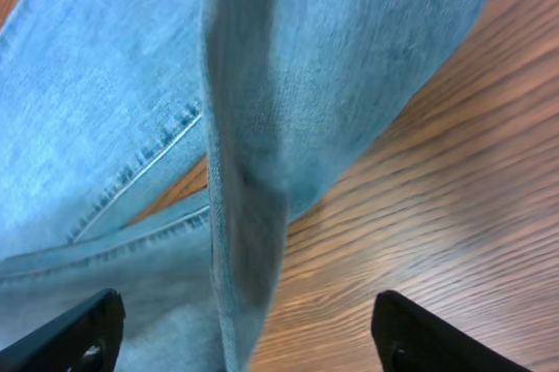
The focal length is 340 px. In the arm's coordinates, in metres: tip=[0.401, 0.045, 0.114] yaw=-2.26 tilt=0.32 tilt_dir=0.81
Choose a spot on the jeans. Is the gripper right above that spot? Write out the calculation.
Jeans: at (120, 88)
Going straight down, the gripper lands at: (311, 166)
Error right in the picture ≈ -0.134 m
Error up in the picture ≈ 0.039 m
Picture right, in the arm's axes = (cos(yaw), sin(yaw)) = (cos(-2.26), sin(-2.26)) = (-0.636, -0.772)
Picture up, in the arm's axes = (-sin(yaw), cos(yaw)) = (0.772, -0.636)
Move = error right * picture right + error up * picture up = -0.134 * (-0.636, -0.772) + 0.039 * (0.772, -0.636) = (0.115, 0.079) m
Target = tip + move = (0.401, 0.045) + (0.115, 0.079) = (0.516, 0.124) m
Length of the move = sqrt(0.115^2 + 0.079^2) = 0.140 m
Lined up (within 0.02 m)? 0.140 >= 0.02, so no
